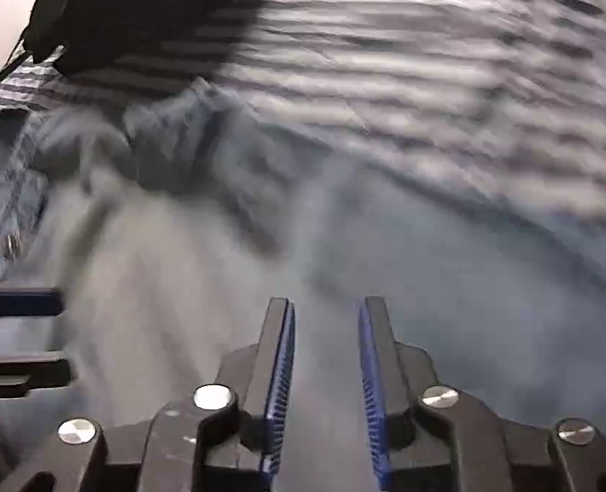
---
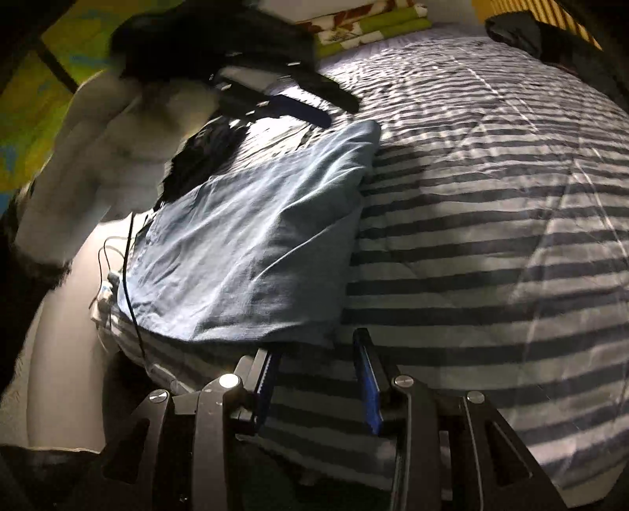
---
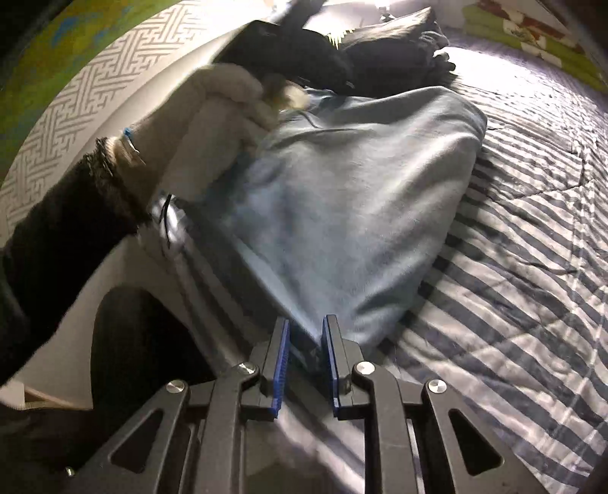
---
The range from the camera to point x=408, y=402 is 0.062 meters.
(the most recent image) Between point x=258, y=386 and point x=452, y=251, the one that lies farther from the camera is point x=452, y=251.
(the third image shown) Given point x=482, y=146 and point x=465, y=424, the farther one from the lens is point x=482, y=146.
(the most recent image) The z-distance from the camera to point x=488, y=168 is 0.157 meters.
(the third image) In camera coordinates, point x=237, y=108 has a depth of 0.157 meters.
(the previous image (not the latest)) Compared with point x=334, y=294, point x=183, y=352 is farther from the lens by 0.071 meters.
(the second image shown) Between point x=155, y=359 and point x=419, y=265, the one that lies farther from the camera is point x=155, y=359.
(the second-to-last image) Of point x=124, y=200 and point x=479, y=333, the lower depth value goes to point x=479, y=333.
